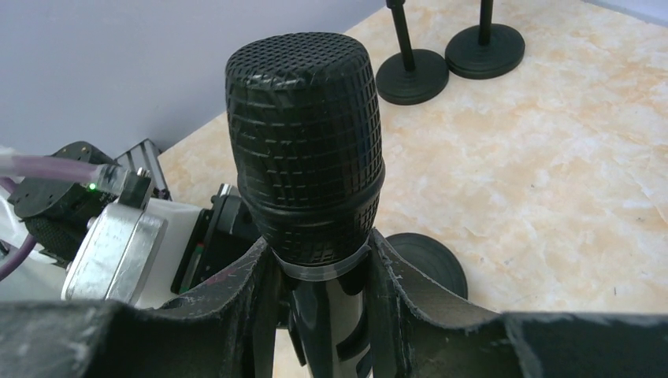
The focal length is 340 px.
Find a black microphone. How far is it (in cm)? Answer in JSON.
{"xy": [302, 135], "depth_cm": 8.3}
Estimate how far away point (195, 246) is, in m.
0.192
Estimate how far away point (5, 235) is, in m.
0.247
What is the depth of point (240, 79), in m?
0.079
